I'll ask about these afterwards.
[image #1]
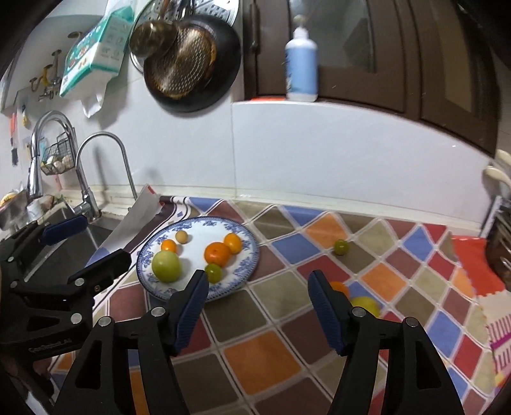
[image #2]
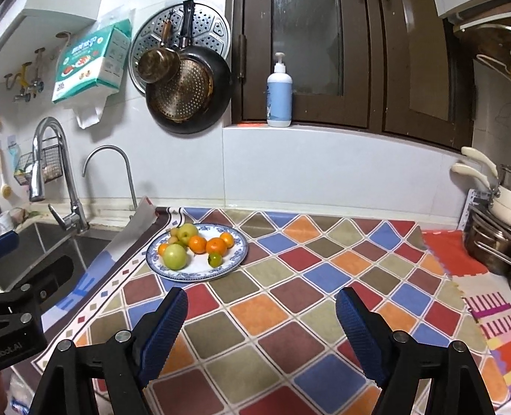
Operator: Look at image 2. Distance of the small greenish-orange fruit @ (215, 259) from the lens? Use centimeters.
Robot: 41.5
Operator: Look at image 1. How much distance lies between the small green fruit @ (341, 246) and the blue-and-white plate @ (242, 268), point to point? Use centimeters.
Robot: 17.1
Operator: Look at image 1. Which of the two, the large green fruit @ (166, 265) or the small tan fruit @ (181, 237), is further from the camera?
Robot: small tan fruit
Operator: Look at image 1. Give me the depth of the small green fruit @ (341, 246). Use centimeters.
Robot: 31.8
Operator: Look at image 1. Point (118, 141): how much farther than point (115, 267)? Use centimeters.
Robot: 21.0
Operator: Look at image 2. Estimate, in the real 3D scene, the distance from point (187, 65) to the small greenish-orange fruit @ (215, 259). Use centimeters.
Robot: 42.6
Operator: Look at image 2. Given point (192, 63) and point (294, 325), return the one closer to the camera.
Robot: point (294, 325)
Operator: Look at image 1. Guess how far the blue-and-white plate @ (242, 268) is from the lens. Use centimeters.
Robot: 29.4
